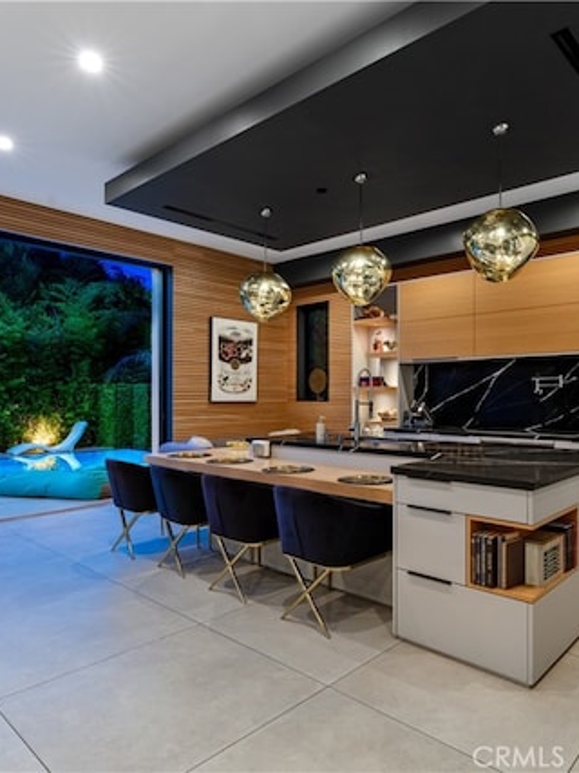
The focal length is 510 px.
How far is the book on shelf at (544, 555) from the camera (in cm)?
231.1
